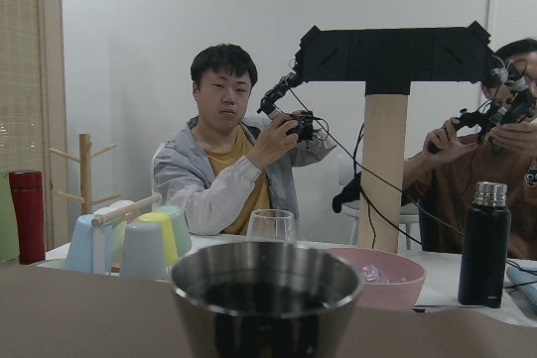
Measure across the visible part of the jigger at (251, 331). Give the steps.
Physical size ~ 4.4 cm
Opposite edges: (185, 331), (343, 331)
Size in the image = 343 - 185 = 158 px
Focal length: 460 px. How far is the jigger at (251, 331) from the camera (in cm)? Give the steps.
Depth = focal length * physical size / size in the image = 460 * 4.4 / 158 = 12.8 cm
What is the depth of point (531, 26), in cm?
215.3
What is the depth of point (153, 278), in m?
0.72
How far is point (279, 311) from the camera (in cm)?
15.1
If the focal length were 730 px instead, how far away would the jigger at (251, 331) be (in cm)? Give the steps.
Depth = focal length * physical size / size in the image = 730 * 4.4 / 158 = 20.3 cm
